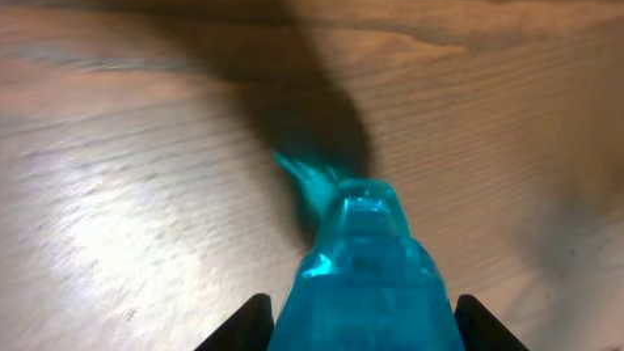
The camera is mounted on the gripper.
the point at 313,108 vs the bottle seen at 361,286 closest	The bottle seen at 361,286
the point at 574,151 observed depth	26.9 centimetres
Euclidean distance the point at 437,185 to the bottle seen at 361,286	15.6 centimetres
the point at 418,202 to the point at 236,314 dist	15.6 centimetres
z offset the point at 437,185 from the point at 236,314	13.9 centimetres
